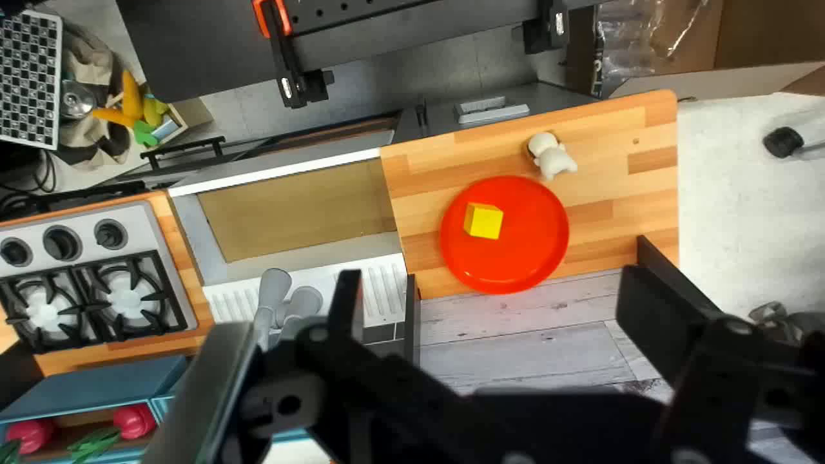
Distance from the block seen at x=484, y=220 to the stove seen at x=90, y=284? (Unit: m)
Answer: 0.629 m.
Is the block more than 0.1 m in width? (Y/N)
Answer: N.
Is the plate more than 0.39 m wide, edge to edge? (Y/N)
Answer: N.
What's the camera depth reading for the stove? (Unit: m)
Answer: 0.754 m.
